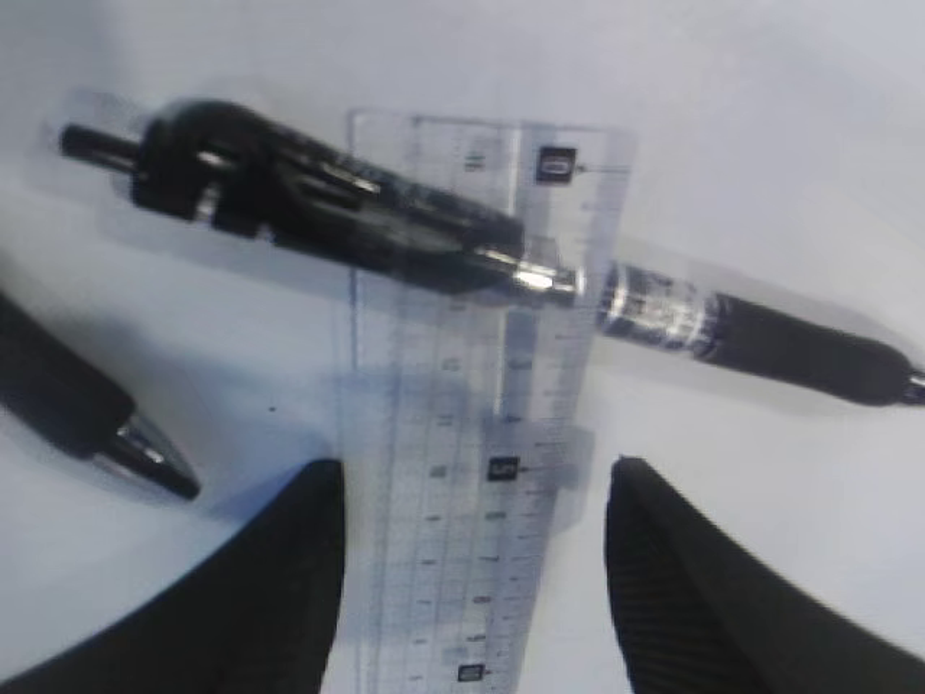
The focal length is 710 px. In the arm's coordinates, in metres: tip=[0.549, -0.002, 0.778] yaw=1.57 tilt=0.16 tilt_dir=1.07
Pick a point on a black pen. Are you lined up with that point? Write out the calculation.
Black pen: at (362, 203)
Where the gripper would land: (475, 503)
Offset right in the image ≈ -0.016 m
Offset up in the image ≈ 0.055 m
Image right, in the arm's axes = (cos(yaw), sin(yaw)) = (cos(1.57), sin(1.57)) = (0.001, 1.000)
Image up, in the arm's axes = (-sin(yaw), cos(yaw)) = (-1.000, 0.001)
Move = offset right × image right + offset up × image up = -0.016 × (0.001, 1.000) + 0.055 × (-1.000, 0.001) = (-0.055, -0.016) m
Goal = tip + move = (0.549, -0.002) + (-0.055, -0.016) = (0.494, -0.018) m
Length of the move = √((-0.055)² + (-0.016)²) = 0.057 m
Lined up (within 0.02 m)? 0.057 ≥ 0.02, so no
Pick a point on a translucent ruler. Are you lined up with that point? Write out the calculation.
Translucent ruler: at (479, 434)
Where the gripper would land: (475, 503)
Offset right in the image ≈ 0.001 m
Offset up in the image ≈ 0.014 m
Image right, in the arm's axes = (cos(yaw), sin(yaw)) = (cos(1.57), sin(1.57)) = (0.001, 1.000)
Image up, in the arm's axes = (-sin(yaw), cos(yaw)) = (-1.000, 0.001)
Move = offset right × image right + offset up × image up = 0.001 × (0.001, 1.000) + 0.014 × (-1.000, 0.001) = (-0.014, 0.001) m
Goal = tip + move = (0.549, -0.002) + (-0.014, 0.001) = (0.535, -0.001) m
Length of the move = √((-0.014)² + 0.001²) = 0.014 m
Lined up (within 0.02 m)? 0.014 < 0.02, so yes
